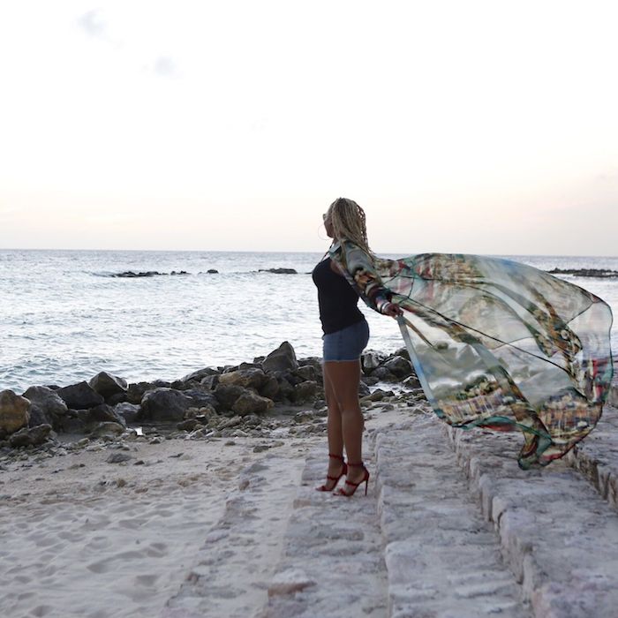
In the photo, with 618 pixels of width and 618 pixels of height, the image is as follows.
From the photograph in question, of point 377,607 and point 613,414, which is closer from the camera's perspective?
point 377,607

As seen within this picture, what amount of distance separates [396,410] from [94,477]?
17.1 feet

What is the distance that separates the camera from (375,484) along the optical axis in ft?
17.8

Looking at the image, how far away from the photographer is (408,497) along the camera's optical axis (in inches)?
194

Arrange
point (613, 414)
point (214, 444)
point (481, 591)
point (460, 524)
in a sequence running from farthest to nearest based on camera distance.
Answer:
point (214, 444) → point (613, 414) → point (460, 524) → point (481, 591)

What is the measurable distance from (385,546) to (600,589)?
1497mm

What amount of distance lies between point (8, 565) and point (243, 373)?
331 inches

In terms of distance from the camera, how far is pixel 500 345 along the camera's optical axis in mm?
5273

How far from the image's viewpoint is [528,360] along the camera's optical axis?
520 centimetres

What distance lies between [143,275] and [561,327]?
251 feet

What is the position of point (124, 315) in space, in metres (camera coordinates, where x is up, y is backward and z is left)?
(-0.30, -31.16, 8.30)

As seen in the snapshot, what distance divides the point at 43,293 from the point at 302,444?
1575 inches

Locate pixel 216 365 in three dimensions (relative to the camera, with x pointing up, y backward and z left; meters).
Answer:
(-1.50, -18.14, 2.42)

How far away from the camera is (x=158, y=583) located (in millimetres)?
4695

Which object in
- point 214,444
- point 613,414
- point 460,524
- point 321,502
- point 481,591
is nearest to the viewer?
point 481,591

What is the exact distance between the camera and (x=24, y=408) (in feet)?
33.6

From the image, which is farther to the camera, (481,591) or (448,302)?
(448,302)

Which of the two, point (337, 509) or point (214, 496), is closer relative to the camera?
point (337, 509)

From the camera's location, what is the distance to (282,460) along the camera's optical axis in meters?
7.25

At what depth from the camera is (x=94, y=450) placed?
30.2 ft

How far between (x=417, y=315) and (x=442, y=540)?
162cm

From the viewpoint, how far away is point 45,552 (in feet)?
17.5

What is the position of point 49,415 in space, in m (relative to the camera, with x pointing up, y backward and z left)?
(-1.68, -10.93, 4.10)
